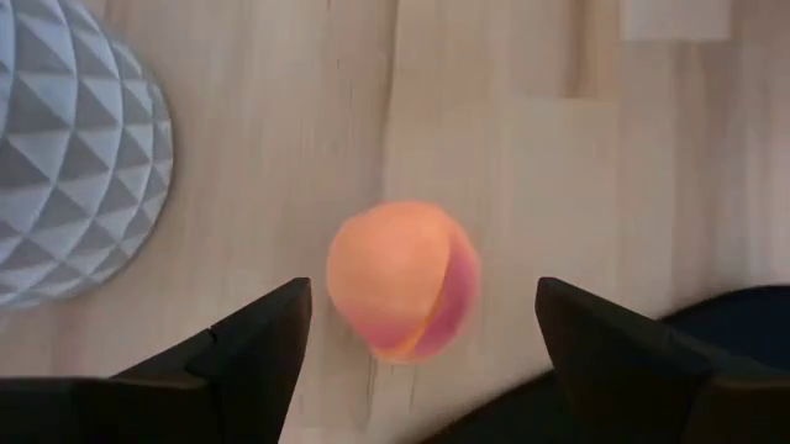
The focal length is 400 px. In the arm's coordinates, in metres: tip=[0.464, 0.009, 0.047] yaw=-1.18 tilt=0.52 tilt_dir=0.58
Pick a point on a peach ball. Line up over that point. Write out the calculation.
Peach ball: pixel (404, 283)
Going straight down, the gripper lands at: (431, 292)
Offset right in the picture ≈ -0.008 m
Offset up in the picture ≈ 0.003 m
Picture right, in the arm's axes = (cos(yaw), sin(yaw)) = (cos(-1.18), sin(-1.18)) = (0.381, -0.925)
Picture up, in the arm's axes = (-sin(yaw), cos(yaw)) = (0.925, 0.381)
Move = offset right · picture right + offset up · picture up = -0.008 · (0.381, -0.925) + 0.003 · (0.925, 0.381) = (0.000, 0.009) m
Target = tip + move = (0.464, 0.009) + (0.000, 0.009) = (0.464, 0.018) m
Length of the move = √(0.000² + 0.009²) = 0.009 m
Already lined up (within 0.02 m)? 0.009 < 0.02, so yes
